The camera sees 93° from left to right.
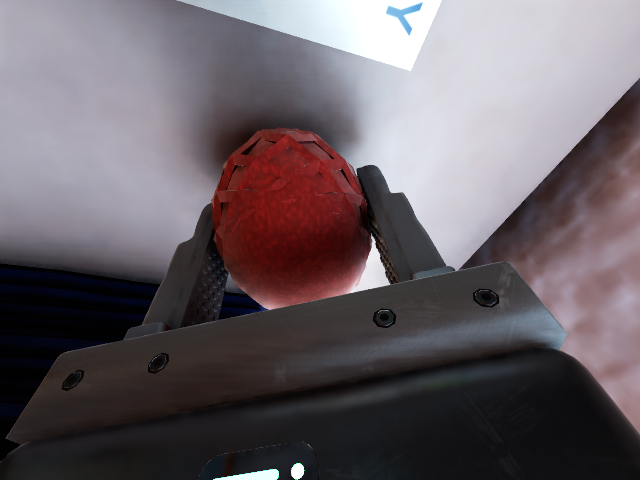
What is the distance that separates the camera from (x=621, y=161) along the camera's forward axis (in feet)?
0.596

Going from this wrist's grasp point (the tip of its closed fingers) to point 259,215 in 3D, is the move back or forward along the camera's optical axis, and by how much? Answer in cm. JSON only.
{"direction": "back", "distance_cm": 5.4}

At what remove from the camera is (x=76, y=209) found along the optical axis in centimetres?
17.5

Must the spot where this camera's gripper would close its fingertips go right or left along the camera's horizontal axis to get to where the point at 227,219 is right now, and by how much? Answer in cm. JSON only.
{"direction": "left", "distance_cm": 1.9}

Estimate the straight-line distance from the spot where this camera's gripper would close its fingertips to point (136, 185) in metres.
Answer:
0.089

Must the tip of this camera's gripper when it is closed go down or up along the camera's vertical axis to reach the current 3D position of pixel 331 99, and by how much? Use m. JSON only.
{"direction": "up", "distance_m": 0.046}

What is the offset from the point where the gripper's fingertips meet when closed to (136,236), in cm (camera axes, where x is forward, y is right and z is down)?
(4.1, -10.4, 1.7)

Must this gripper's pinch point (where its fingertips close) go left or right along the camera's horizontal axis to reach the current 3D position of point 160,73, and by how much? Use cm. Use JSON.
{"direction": "left", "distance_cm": 5.4}

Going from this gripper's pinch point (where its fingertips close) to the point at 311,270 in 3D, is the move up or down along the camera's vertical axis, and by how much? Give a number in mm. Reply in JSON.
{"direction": "down", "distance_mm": 30}

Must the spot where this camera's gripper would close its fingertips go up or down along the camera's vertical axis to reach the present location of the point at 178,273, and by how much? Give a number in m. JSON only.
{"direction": "down", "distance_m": 0.032}

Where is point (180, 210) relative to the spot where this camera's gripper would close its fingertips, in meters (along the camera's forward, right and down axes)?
(0.028, -0.070, 0.002)

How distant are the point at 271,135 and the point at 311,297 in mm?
63

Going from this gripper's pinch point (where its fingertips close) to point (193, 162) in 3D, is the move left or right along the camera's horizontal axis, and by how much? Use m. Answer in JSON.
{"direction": "left", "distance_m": 0.053}

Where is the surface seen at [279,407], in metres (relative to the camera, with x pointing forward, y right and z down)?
(0.053, -0.007, 0.029)

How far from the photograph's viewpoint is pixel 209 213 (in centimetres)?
14.0

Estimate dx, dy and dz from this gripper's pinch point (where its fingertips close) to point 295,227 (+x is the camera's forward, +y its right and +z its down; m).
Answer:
(-0.055, 0.005, 0.016)

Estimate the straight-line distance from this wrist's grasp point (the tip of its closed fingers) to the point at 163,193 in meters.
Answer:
0.078

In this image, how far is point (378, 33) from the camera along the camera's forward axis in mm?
123

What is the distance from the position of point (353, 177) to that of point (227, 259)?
58 mm

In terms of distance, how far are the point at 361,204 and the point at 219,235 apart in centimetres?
5.5
